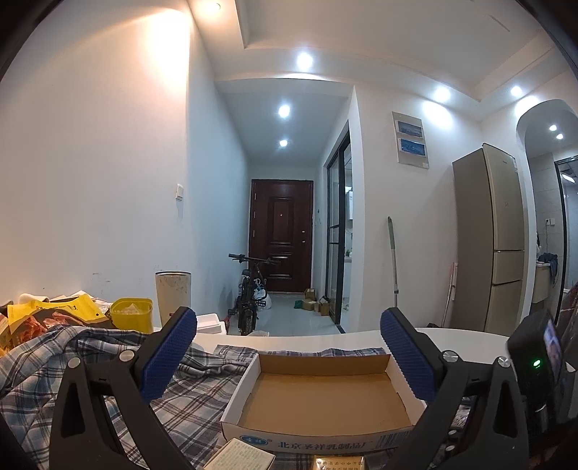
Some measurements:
the point at [281, 332] distance from viewpoint	2.30 metres
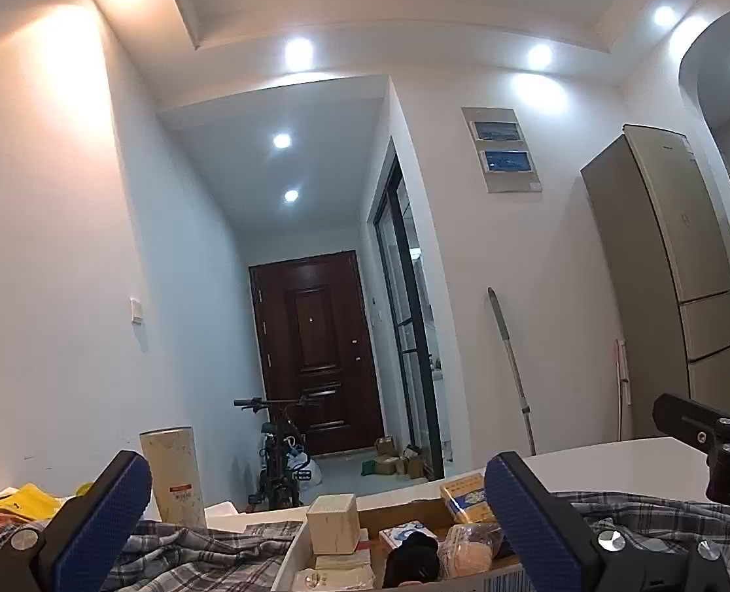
the point at [399, 519] distance from viewpoint	0.42 metres
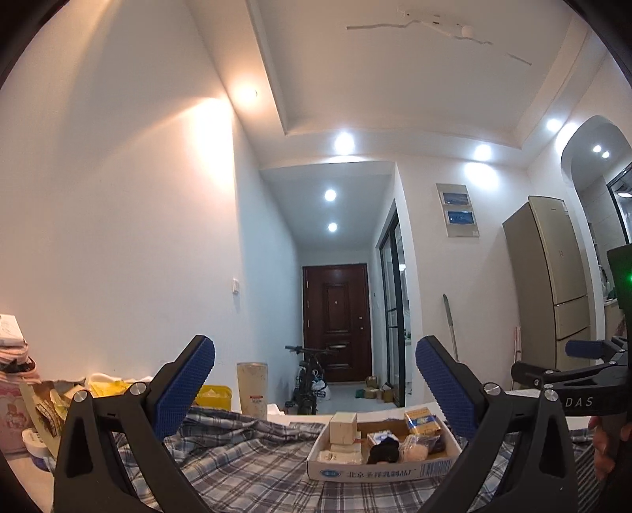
the point at [236, 348] distance from viewpoint	1.43 metres
